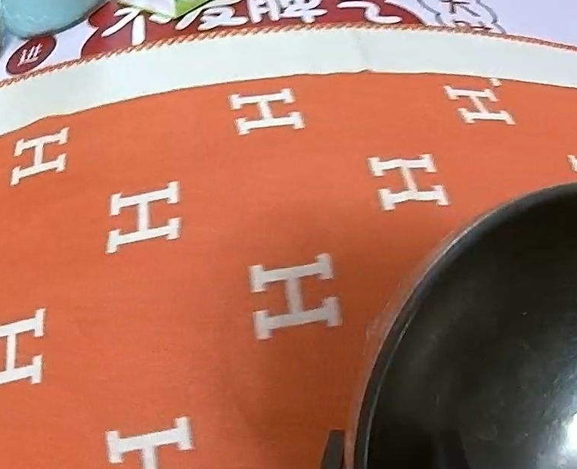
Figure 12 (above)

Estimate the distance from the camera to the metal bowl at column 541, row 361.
0.115 m

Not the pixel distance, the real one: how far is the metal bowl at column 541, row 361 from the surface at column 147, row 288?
0.209 m

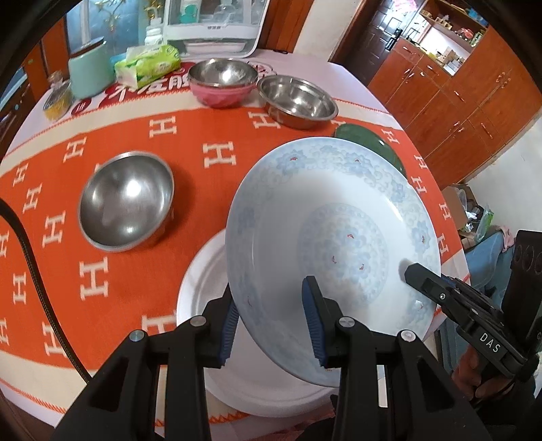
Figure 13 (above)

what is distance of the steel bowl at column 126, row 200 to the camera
0.189 m

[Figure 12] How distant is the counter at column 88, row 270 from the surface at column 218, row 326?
0.091 m

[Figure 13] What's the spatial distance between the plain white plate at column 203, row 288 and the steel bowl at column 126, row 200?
0.128 m

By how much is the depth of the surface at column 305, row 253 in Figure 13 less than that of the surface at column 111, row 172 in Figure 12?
0.164 m

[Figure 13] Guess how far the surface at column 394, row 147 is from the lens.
0.421 m

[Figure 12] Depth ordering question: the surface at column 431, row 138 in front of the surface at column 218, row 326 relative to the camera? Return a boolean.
false

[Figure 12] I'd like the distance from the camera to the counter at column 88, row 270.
0.263 m

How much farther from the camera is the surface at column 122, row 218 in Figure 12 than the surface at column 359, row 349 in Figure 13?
0.222 m

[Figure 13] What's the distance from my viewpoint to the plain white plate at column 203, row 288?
0.191 m

